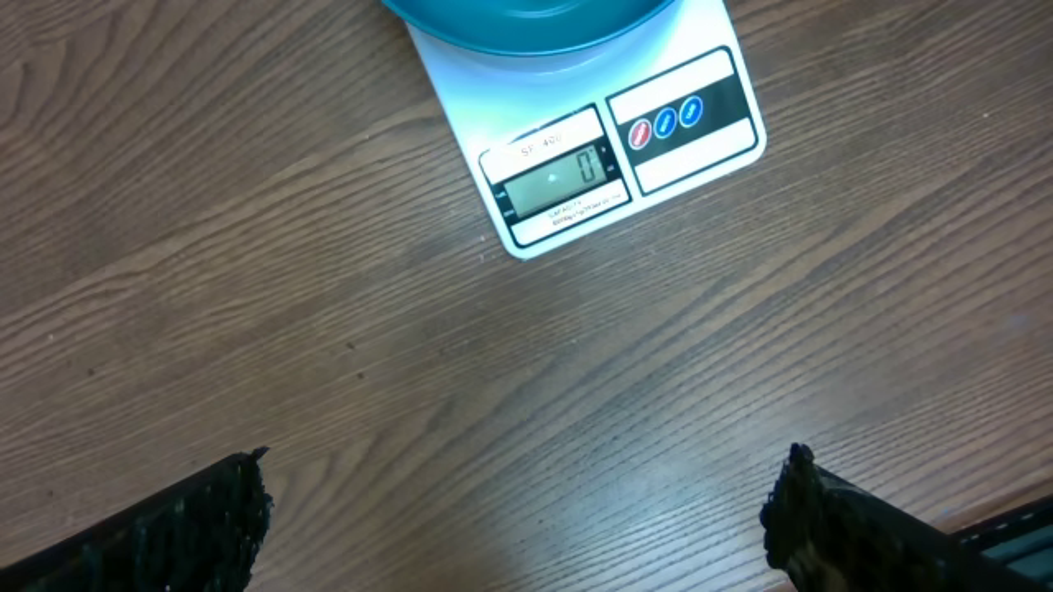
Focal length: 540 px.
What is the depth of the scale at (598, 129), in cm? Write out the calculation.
Real size ≈ 15.2 cm
Opposite edges: (460, 146), (732, 29)
Size in pixels = √((732 - 460)² + (146 - 29)²) = 296 px
Distance = focal length × real size / size in pixels = 540 × 15.2 / 296 = 27.7 cm
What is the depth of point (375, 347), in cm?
31.9
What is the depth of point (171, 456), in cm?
33.2
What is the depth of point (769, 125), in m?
0.296
